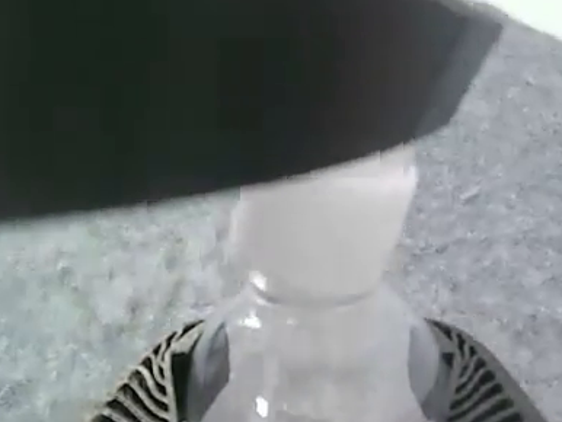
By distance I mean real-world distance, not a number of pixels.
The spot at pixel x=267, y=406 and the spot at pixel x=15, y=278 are 215 mm apart.
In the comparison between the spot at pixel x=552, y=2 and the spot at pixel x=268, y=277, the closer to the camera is the spot at pixel x=268, y=277.
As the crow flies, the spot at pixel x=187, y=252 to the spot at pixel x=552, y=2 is 288 mm.
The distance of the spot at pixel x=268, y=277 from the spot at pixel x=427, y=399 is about 33 mm.
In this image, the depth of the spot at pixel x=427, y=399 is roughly 105 mm.
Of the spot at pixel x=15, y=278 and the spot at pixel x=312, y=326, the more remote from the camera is the spot at pixel x=15, y=278.
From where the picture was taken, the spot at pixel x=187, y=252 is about 297 mm away.
